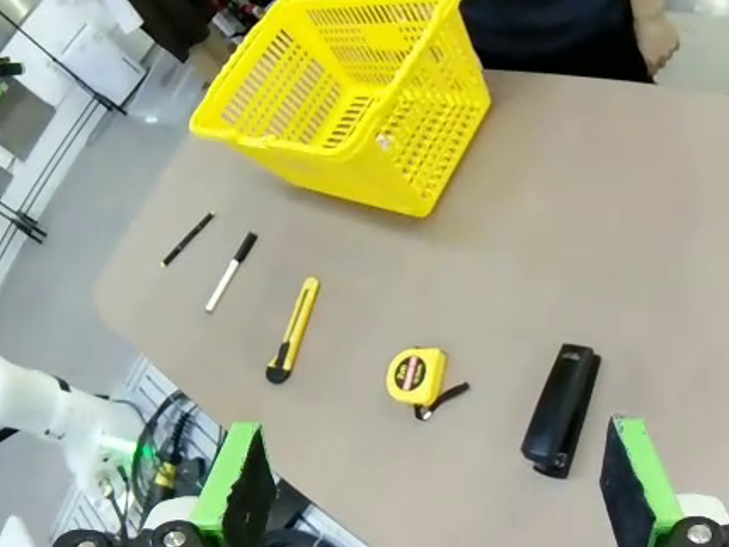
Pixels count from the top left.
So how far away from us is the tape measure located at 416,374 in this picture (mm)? 638 mm
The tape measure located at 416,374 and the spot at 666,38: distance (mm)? 695 mm
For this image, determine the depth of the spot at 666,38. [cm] 87.5 cm
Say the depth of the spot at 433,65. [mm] 640 mm
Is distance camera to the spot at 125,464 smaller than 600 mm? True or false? False
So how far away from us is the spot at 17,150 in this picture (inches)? 150.9 in
